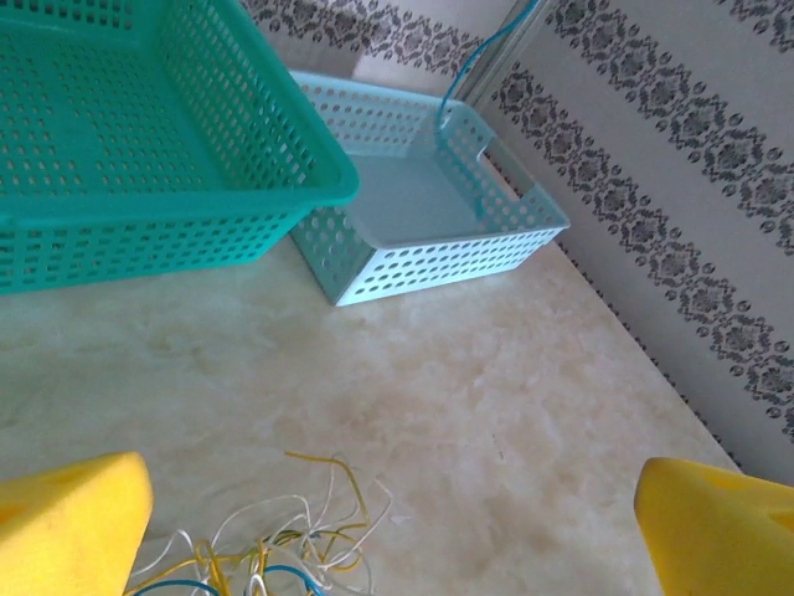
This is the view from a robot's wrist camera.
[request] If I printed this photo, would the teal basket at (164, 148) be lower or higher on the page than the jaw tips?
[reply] Higher.
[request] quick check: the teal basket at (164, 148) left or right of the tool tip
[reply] Left.
